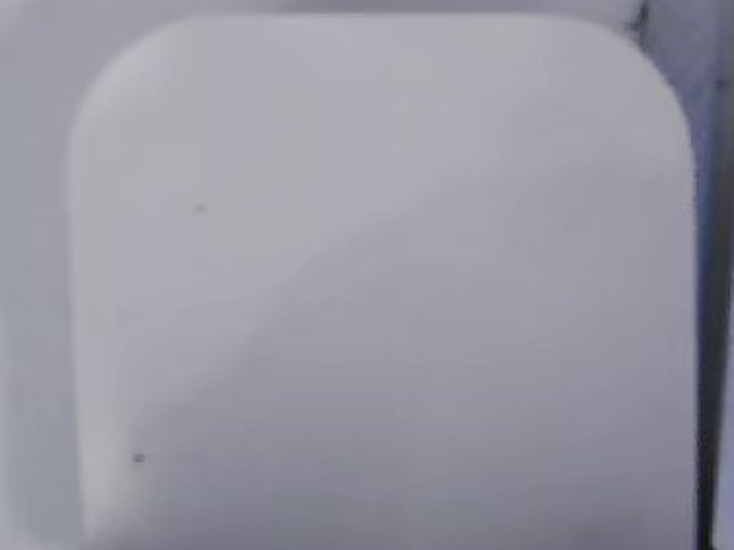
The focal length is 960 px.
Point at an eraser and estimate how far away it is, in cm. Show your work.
Location: (386, 394)
Endpoints: (81, 457), (695, 457)
Size in the image = 695 - 81 = 614 px
Actual size ≈ 6.2 cm
Depth = focal length · actual size / size in the image = 960 · 6.2 / 614 = 9.7 cm
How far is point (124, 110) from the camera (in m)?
0.094
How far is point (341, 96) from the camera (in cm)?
9.4
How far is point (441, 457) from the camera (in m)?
0.096
